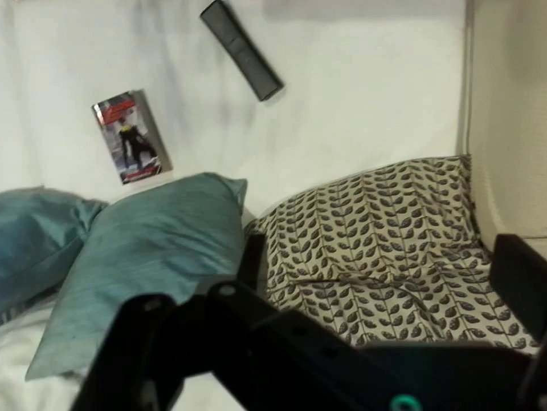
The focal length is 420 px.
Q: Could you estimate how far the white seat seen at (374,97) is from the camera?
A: approximately 74.2 cm
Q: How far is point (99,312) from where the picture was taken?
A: approximately 71.0 cm
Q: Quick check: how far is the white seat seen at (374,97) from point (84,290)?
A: approximately 61.2 cm
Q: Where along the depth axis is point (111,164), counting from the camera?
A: approximately 93.3 cm
